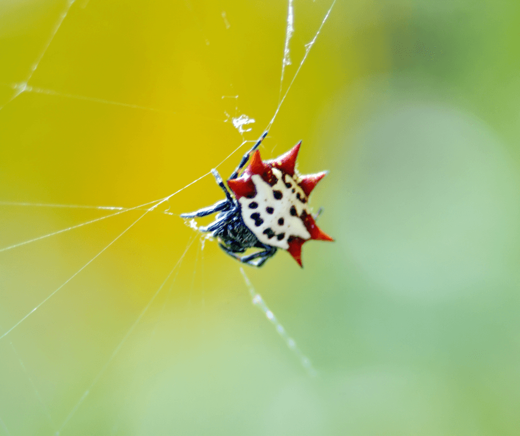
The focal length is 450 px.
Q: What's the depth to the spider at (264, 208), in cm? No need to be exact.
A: 4
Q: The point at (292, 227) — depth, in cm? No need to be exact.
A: 4
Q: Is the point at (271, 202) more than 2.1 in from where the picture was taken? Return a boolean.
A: false
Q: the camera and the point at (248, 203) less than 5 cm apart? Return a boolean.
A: true
